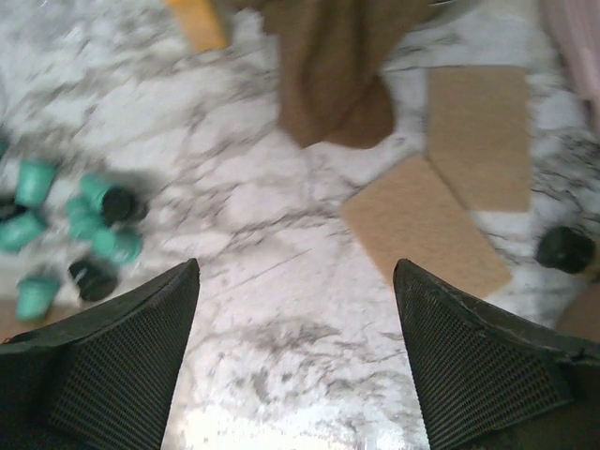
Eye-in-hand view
the point at [98, 213] or the point at [101, 386] nearer camera - The point at [101, 386]
direct distance the point at [101, 386]–the point at [532, 263] - 0.382 metres
camera range to the point at [31, 125] - 0.417 metres
the point at [532, 263] depth estimate - 0.353 metres
